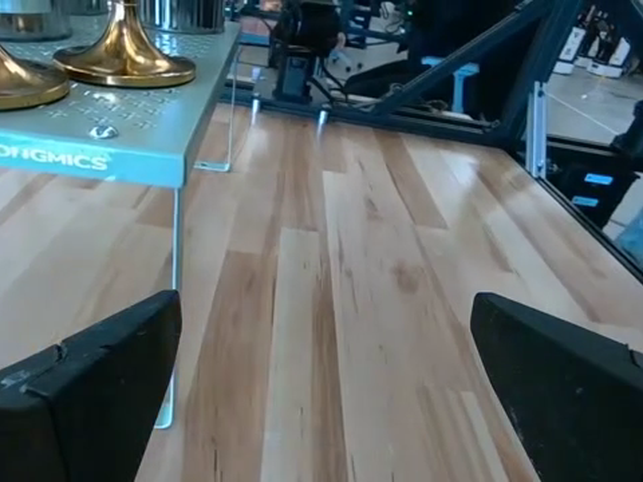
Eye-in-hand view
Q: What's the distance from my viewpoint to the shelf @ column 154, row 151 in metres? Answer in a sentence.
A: The camera is separated from the shelf @ column 154, row 151 by 0.138 metres.
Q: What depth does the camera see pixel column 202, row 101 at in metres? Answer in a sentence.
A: In camera coordinates, pixel column 202, row 101 has a depth of 0.190 metres.
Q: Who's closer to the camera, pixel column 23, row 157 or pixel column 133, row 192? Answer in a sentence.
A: Of the two, pixel column 23, row 157 and pixel column 133, row 192, the one nearest the camera is pixel column 23, row 157.
